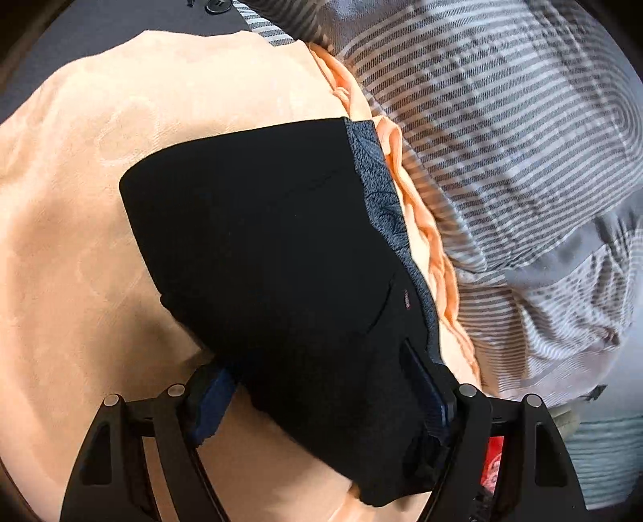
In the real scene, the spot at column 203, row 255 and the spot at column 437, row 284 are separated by 0.32 m, point to point.
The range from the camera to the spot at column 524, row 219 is 0.23 m.
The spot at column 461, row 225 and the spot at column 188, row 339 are 0.29 m apart.
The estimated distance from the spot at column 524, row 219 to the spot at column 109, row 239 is 0.38 m.
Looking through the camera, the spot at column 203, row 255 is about 0.10 m away.
